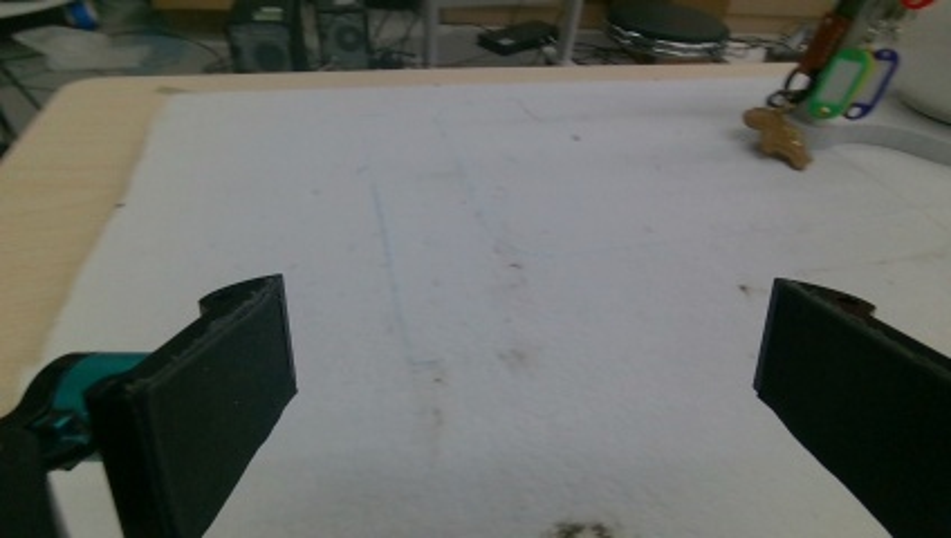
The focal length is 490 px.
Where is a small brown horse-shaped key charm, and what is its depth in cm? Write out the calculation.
Pixel: (781, 137)
Edge pixels: (754, 108), (803, 170)
Size in pixels = √((803 - 754)² + (170 - 108)²) = 79 px
Physical size ≈ 5.6 cm
Distance from the camera = focal length × physical size / size in pixels = 490 × 5.6 / 79 = 34.7 cm
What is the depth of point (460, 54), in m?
1.987
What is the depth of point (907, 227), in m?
0.291
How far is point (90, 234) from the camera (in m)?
0.249
